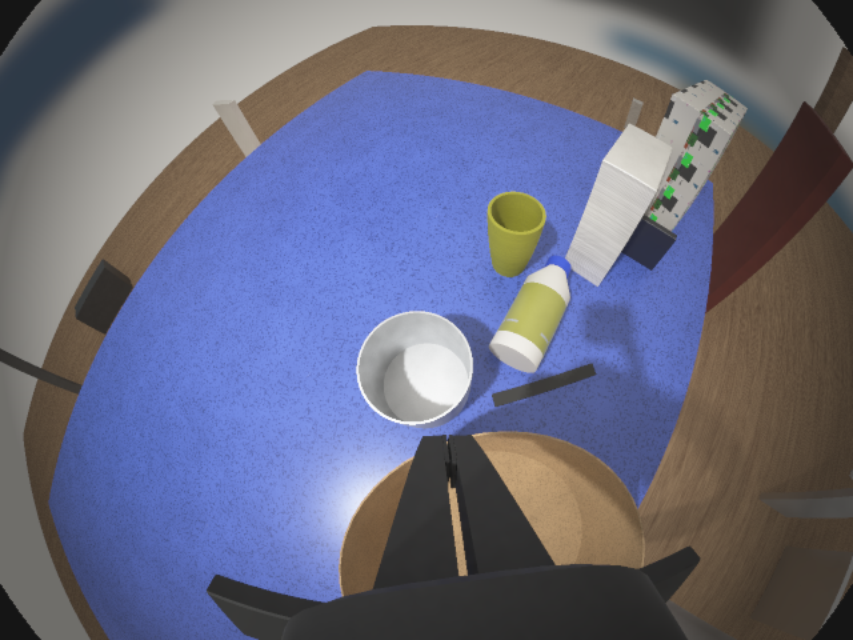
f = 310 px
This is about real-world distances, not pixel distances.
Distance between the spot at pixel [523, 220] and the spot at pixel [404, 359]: 20.7 cm
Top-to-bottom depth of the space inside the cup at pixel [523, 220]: 9.2 cm
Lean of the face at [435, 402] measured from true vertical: 90 deg
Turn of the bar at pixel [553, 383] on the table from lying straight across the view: 12 deg
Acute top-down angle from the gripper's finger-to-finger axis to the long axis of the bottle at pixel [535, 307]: 57 deg
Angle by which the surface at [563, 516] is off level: 0 deg
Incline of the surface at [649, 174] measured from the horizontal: 0 deg
